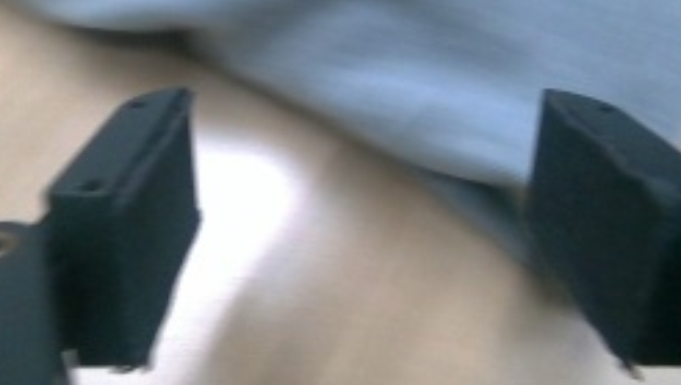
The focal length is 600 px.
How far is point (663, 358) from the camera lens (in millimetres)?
82

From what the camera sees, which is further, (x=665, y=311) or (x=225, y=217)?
(x=225, y=217)

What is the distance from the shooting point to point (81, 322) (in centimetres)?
7.8

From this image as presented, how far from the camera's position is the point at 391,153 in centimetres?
15.7

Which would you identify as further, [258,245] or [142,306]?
[258,245]

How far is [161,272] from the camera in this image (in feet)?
0.29

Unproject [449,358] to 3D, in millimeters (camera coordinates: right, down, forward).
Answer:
(25, 38, 143)

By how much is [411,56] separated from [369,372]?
76 mm

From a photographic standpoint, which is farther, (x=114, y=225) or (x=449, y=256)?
(x=449, y=256)

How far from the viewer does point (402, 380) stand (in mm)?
140

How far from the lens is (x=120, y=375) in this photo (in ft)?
0.44

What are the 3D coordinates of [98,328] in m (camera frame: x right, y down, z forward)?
(-0.031, 0.017, 0.078)

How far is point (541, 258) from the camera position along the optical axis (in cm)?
15.5

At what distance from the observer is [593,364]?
14.6 cm

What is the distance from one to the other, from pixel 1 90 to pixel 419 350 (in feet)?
0.42

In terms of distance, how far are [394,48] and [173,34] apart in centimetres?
6.6

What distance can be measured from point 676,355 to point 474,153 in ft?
0.21

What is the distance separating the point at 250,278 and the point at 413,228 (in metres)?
0.04

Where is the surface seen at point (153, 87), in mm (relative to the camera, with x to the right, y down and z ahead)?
(-52, -29, 163)

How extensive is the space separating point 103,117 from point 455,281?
0.10 meters

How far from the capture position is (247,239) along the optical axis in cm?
14.9
